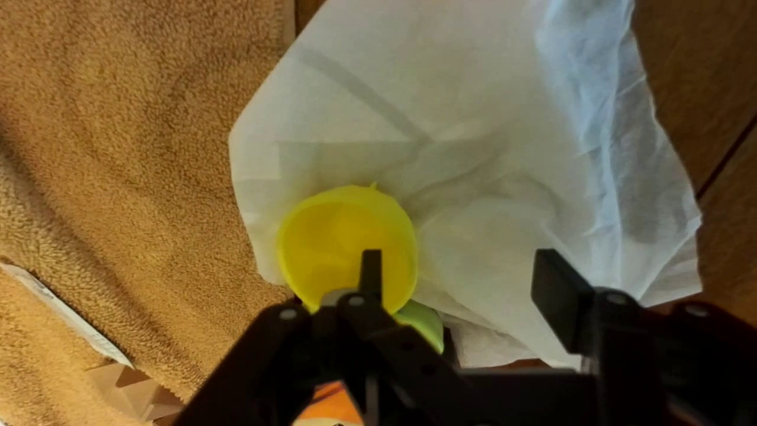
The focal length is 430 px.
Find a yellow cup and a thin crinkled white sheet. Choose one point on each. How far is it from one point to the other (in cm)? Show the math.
Yellow cup: pixel (343, 231), depth: about 17.7 cm
Thin crinkled white sheet: pixel (473, 165), depth: about 17.8 cm
Gap across the image: about 6.0 cm
Depth gap = 17.8 - 17.7 = 0.1 cm
Distance = sqrt(gap across the image^2 + depth gap^2) = sqrt(6.0^2 + 0.1^2) = 6.0 cm
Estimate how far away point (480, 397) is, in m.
0.080
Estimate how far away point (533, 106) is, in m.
0.151
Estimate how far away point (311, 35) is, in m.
0.159
